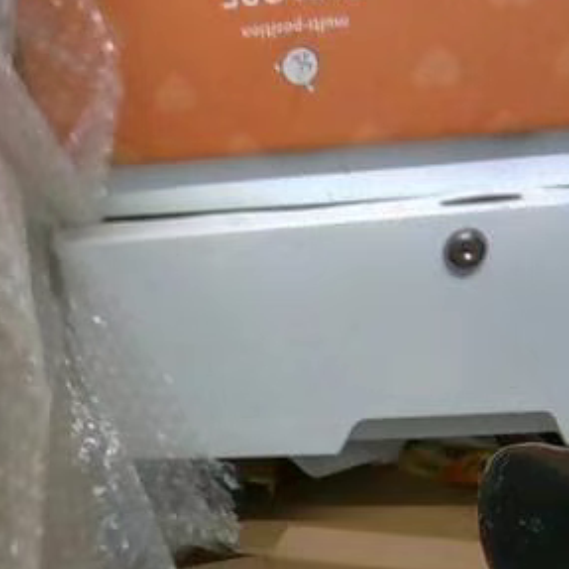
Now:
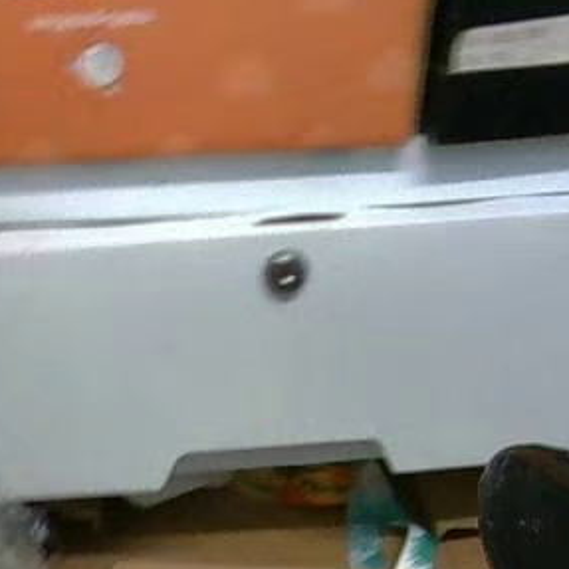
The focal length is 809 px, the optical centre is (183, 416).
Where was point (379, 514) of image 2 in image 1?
hidden
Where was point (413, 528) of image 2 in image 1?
out of view
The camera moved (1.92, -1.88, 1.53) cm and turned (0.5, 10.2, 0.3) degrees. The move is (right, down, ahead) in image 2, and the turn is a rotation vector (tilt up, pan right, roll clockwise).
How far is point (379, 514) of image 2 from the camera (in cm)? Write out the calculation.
In image 1: hidden, so can't triangulate
Depth ≈ 55.1 cm
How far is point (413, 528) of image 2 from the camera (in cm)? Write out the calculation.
In image 1: out of view, so can't triangulate
Depth ≈ 53.5 cm
